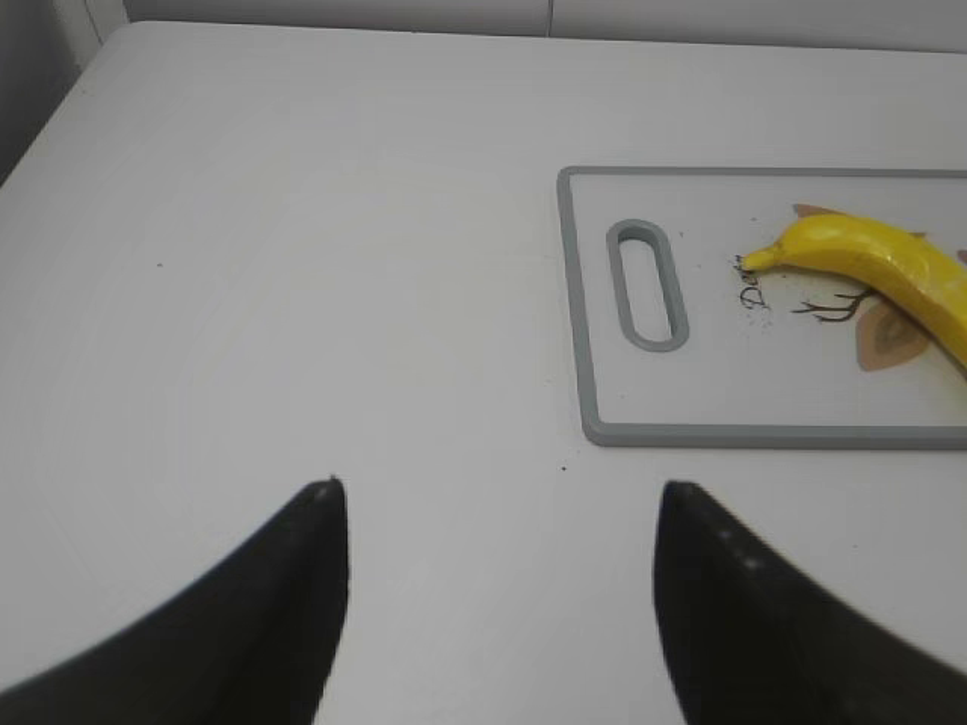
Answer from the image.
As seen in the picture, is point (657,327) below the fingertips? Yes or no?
no
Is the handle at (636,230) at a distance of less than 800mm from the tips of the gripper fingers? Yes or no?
yes
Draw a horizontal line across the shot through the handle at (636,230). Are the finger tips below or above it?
below
